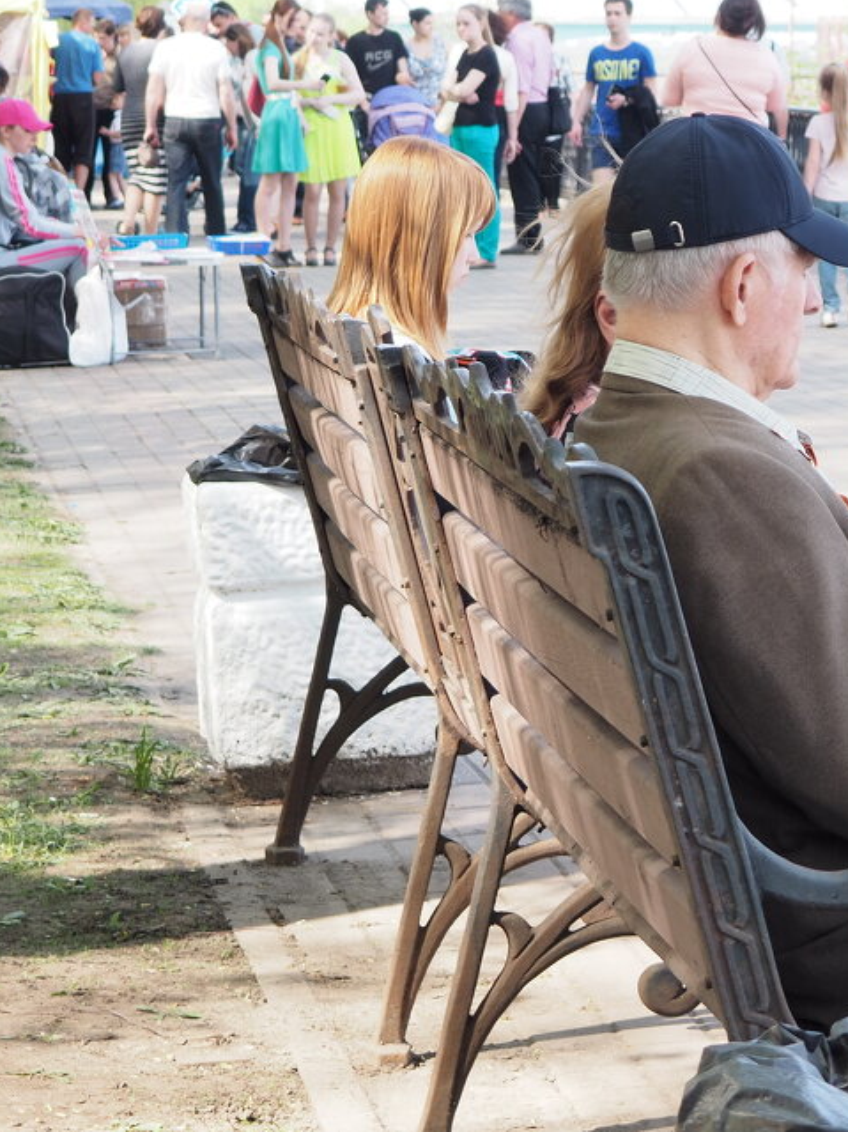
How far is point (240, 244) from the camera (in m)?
13.93
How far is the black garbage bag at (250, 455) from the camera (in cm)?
547.7
